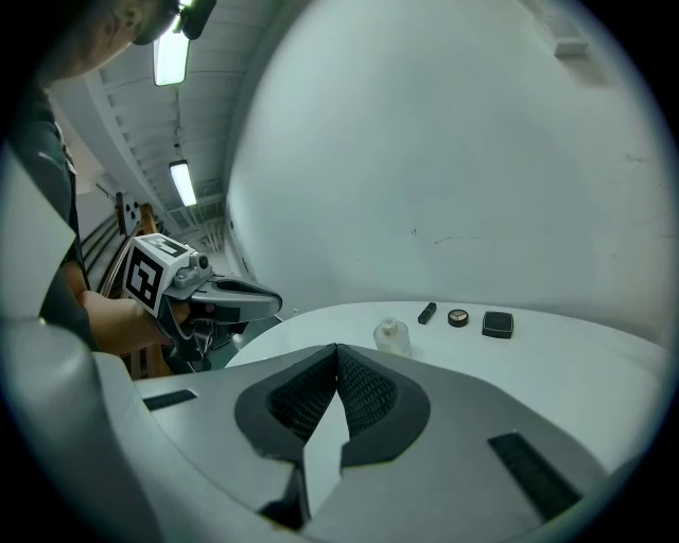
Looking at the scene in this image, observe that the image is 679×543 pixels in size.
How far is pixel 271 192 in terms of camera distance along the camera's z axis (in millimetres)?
956

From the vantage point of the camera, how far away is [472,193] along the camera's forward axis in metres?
0.276

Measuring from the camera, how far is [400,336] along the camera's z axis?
27.2 centimetres

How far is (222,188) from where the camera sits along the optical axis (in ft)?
7.665

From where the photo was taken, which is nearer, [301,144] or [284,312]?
[301,144]

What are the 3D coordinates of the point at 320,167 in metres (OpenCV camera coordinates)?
(-0.074, -0.407, 0.568)

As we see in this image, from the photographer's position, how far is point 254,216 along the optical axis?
140.4 cm

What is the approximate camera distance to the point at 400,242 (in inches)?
18.22

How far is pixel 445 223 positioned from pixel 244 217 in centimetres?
201.0

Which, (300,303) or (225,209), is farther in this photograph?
(225,209)

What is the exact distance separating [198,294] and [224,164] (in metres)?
2.709

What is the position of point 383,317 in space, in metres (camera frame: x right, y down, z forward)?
(0.132, 0.145, 0.463)

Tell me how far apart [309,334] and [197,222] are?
3.921 meters

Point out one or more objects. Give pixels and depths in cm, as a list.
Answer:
- container [393, 335]: 27.4 cm

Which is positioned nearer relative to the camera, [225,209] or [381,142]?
[381,142]

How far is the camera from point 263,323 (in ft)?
8.054

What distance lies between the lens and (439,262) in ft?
1.301

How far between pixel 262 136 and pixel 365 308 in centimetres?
117.3
